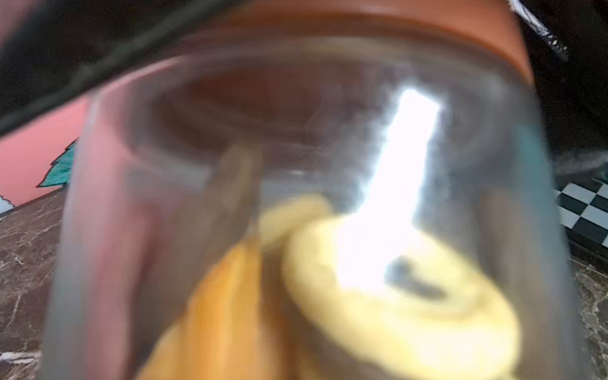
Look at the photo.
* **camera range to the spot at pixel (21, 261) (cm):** 47.3
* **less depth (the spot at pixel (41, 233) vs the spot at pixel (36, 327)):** spot at pixel (36, 327)
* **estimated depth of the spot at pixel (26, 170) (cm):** 56.7
